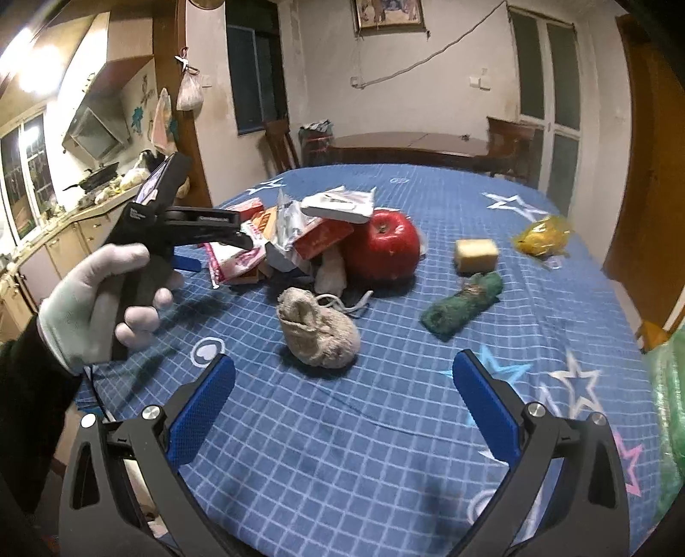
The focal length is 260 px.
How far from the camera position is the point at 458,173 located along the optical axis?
1.977ft

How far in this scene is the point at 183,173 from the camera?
0.21 m

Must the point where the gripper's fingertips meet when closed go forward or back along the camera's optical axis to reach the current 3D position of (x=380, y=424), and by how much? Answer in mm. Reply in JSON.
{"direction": "forward", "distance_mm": 21}

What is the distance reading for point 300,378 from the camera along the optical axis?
0.18 m

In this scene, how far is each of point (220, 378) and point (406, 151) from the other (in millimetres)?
1122

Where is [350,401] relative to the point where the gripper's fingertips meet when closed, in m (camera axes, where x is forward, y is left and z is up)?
(0.038, -0.002, -0.044)

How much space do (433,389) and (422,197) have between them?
0.40 meters

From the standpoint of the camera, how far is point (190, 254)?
1.236ft

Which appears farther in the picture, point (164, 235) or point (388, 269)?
point (388, 269)

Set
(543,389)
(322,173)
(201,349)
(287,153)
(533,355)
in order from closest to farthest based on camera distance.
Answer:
(543,389)
(533,355)
(201,349)
(322,173)
(287,153)

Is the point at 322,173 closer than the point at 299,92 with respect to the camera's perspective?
Yes

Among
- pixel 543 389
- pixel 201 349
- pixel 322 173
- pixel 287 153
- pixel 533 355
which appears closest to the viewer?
pixel 543 389

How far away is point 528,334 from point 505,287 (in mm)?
70

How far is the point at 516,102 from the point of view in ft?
4.45

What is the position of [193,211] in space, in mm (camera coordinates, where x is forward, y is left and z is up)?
(201, 136, 65)

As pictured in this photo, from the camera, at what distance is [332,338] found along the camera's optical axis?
0.18 metres

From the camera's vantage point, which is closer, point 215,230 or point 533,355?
point 533,355

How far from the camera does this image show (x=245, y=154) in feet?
5.13

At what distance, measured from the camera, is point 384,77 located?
166.2cm

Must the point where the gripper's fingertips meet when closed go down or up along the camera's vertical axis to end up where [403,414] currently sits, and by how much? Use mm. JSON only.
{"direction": "down", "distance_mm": 49}

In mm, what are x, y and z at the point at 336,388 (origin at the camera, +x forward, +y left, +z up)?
(176, 7, -75)

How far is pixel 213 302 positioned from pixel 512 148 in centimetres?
212.9

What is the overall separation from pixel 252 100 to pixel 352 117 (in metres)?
0.88

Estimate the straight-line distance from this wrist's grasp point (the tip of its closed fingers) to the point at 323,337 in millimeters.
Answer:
55

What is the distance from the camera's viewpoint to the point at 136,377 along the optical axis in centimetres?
18.3

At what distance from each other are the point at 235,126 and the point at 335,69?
111.3 centimetres

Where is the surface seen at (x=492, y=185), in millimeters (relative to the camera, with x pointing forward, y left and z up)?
(533, -355, 237)
